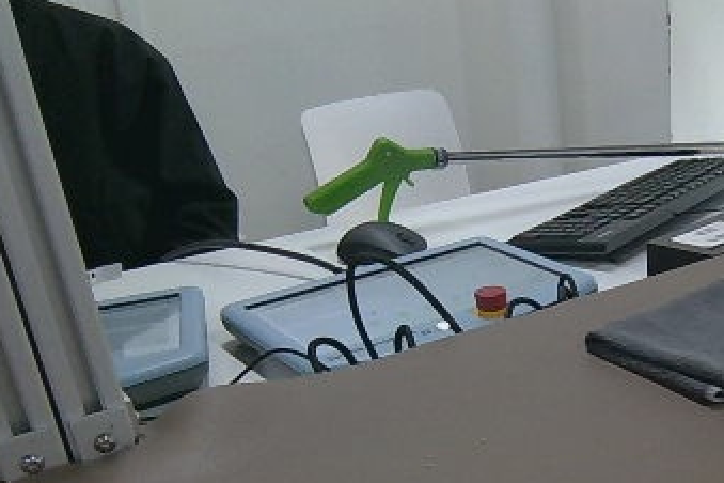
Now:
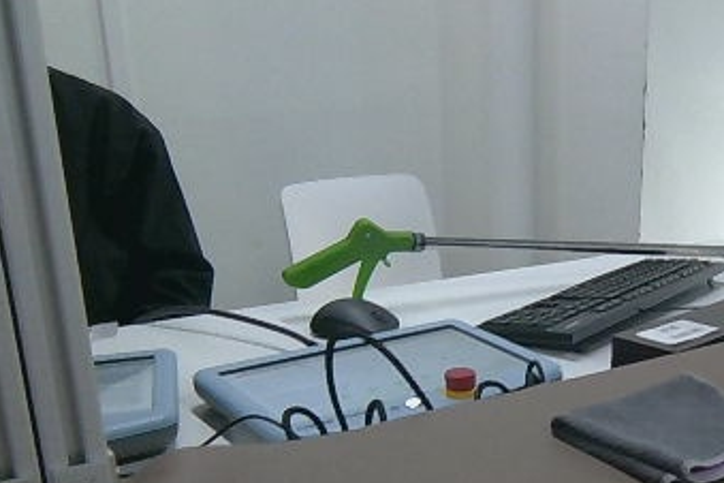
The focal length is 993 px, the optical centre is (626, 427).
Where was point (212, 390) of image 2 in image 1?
[240, 324]
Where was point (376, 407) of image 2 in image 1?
[404, 332]
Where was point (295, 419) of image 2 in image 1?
[321, 351]
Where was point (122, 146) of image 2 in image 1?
[131, 79]
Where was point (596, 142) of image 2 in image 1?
[620, 40]
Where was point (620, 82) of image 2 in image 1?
out of view
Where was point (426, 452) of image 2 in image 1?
[456, 377]
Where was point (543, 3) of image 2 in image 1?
out of view
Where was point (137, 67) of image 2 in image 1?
out of view
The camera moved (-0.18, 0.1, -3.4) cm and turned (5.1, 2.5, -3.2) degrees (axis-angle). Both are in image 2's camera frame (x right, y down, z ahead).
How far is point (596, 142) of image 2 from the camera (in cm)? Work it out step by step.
Same point in image 1: (620, 40)
Lens distortion: small
Without the rotation = (620, 40) rotated by (-5.1, -2.5, 3.2) degrees = (596, 137)
Parallax in y = 137 − 142 = -5 px, too small to triangulate
Estimated depth ≈ 247.5 cm
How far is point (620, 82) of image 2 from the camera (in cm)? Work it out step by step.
Same point in image 1: out of view, so can't triangulate
Estimated depth ≈ 237.5 cm
